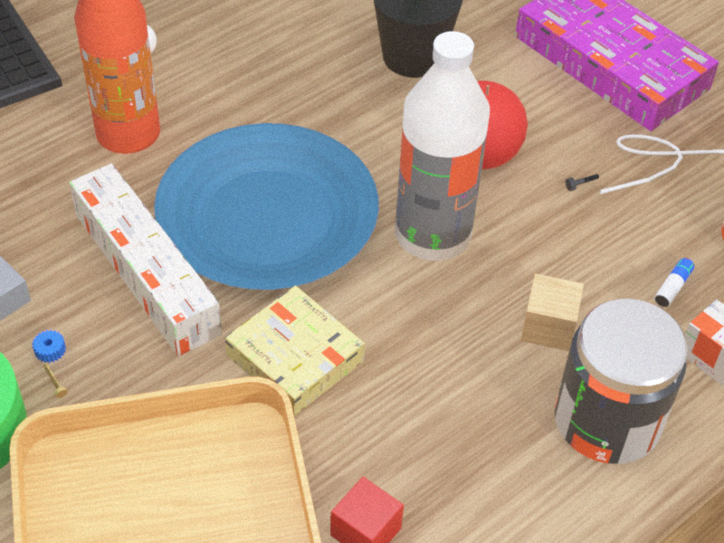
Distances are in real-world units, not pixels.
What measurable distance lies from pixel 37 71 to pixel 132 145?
5.23 inches

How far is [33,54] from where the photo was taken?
4.083 ft

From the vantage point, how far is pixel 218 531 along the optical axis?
37.23 inches

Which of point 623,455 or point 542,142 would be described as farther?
point 542,142

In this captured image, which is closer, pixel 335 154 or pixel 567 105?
pixel 335 154

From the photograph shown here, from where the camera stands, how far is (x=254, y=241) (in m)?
1.121

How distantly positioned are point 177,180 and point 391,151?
0.201 metres

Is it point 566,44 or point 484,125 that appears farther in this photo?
point 566,44

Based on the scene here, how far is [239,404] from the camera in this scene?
1.015m

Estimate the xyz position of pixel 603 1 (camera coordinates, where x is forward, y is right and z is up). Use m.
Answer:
(1.289, 0.241, 0.270)

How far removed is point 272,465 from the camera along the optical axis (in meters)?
0.982

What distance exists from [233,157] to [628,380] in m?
0.441

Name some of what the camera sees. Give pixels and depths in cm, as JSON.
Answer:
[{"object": "cube", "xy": [552, 312], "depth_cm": 103.5}]

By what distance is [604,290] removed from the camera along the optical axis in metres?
1.103

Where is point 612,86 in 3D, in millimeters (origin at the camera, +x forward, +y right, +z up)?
(1234, 239, 177)

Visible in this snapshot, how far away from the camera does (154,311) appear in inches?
41.25

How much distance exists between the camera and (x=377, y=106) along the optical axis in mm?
1238

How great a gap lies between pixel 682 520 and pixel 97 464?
44.9cm
